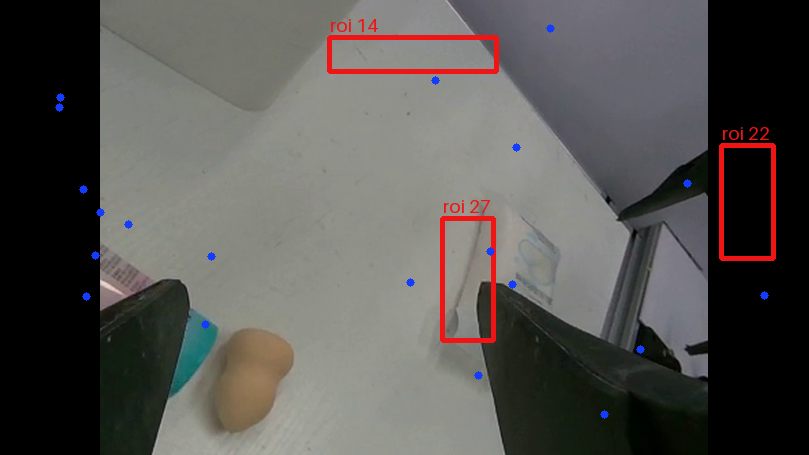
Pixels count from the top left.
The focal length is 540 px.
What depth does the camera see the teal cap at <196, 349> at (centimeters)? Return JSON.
{"result_cm": 25.3}
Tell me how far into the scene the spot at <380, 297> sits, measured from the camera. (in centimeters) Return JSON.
{"result_cm": 39.7}
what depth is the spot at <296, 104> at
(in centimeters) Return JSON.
{"result_cm": 41.4}
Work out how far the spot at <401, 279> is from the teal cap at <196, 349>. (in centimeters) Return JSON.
{"result_cm": 19.4}
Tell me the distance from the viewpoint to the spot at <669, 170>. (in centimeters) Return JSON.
{"result_cm": 70.7}
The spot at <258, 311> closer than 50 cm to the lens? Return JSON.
{"result": true}
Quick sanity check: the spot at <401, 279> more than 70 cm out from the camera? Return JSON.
{"result": false}
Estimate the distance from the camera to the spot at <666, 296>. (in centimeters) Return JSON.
{"result_cm": 68.6}
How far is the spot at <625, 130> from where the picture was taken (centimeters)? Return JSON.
{"result_cm": 69.7}
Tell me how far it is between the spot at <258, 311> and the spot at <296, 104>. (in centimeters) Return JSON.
{"result_cm": 17.2}
